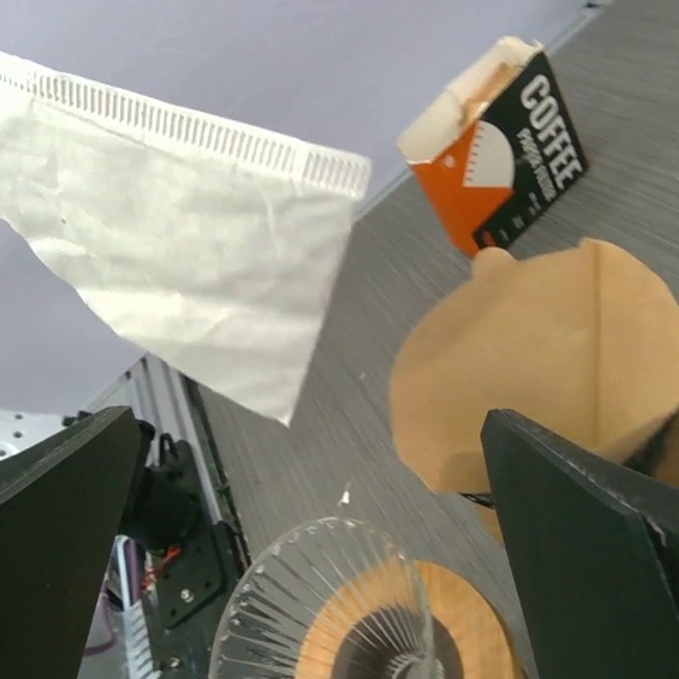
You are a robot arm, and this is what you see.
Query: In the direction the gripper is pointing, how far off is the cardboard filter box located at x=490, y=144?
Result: 36.2 centimetres
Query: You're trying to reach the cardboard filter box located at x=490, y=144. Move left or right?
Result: right
